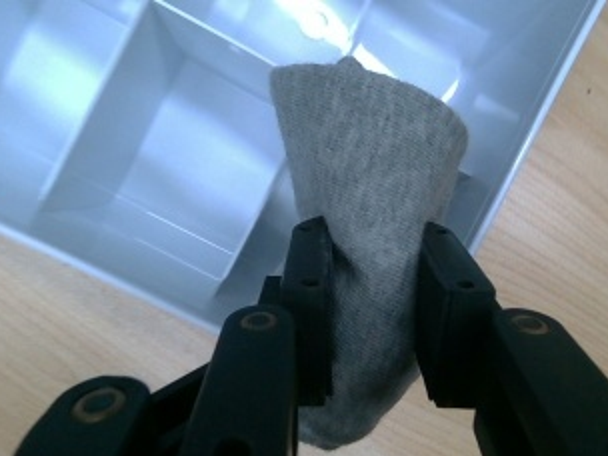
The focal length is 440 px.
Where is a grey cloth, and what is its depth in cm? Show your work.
Position in the image: (373, 135)
Opposite edges: (365, 71), (393, 404)
Apparent size = √((393 − 365)² + (404 − 71)²) = 334 px
Physical size ≈ 7.1 cm
Depth = focal length × physical size / apparent size = 440 × 7.1 / 334 = 9.4 cm
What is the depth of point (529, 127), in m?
0.137
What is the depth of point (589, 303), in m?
0.220
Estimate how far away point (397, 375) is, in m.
0.093
